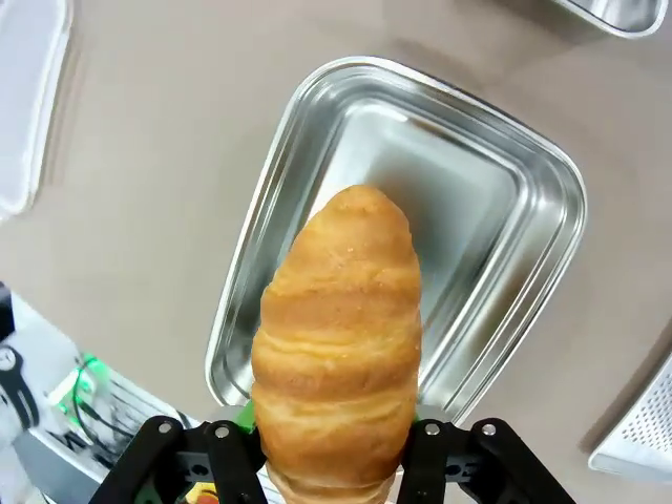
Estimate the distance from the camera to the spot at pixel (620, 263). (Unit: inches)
7in
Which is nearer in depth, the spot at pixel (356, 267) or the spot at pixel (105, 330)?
the spot at pixel (356, 267)
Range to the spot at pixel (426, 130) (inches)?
7in
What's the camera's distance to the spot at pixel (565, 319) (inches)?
8in
